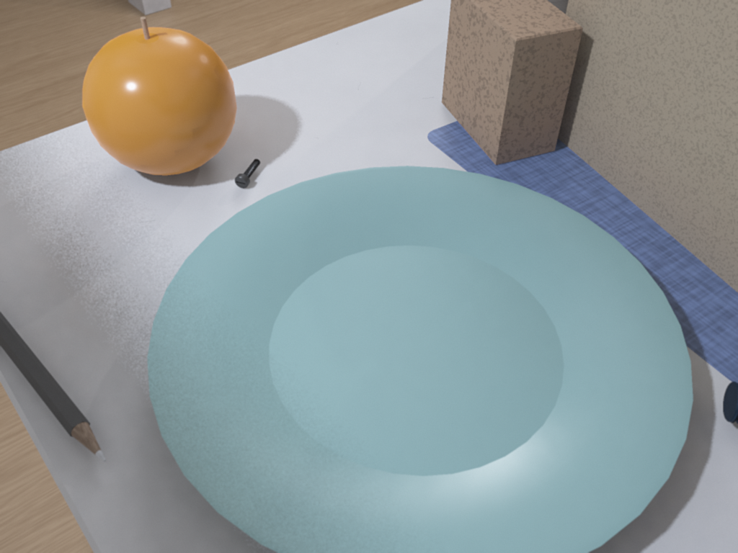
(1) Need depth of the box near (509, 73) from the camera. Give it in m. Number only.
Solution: 0.354
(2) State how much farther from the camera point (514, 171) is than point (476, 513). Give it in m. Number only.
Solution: 0.151
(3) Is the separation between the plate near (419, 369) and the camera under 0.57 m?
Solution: yes
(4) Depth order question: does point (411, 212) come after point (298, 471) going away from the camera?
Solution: yes
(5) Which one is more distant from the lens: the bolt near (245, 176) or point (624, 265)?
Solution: bolt near (245, 176)
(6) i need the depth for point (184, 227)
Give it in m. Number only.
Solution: 0.354
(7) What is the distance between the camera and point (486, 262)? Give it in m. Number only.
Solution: 0.333
